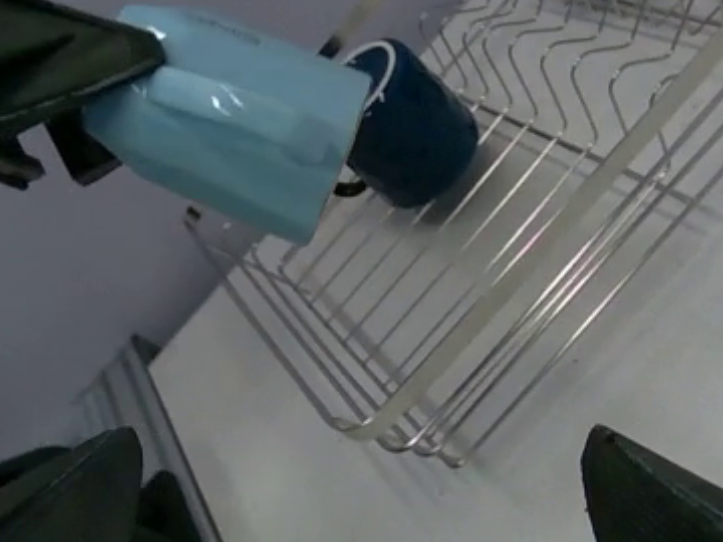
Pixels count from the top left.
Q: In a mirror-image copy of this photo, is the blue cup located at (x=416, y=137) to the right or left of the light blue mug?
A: Left
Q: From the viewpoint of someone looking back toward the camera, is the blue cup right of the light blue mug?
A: No
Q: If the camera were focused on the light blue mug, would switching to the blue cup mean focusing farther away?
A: Yes
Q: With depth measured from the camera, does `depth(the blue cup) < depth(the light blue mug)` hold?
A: No
